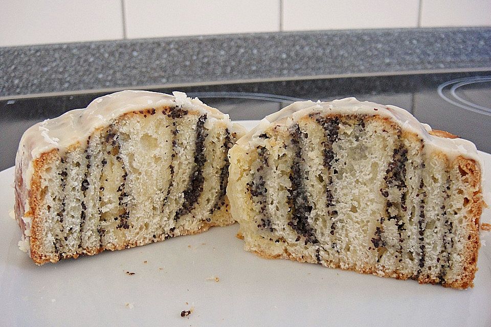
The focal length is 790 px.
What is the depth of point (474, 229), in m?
0.300
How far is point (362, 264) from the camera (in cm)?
31.9
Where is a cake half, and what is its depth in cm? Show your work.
Position in the image: (360, 192)
Edge pixels: (231, 163), (478, 218)
Size in the image = sqrt((478 - 231)^2 + (218 - 163)^2) = 253 px
True size ≈ 10.0 cm
Distance from the camera = focal length * true size / size in the image = 790 * 10.0 / 253 = 31.2 cm
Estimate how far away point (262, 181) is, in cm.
31.9
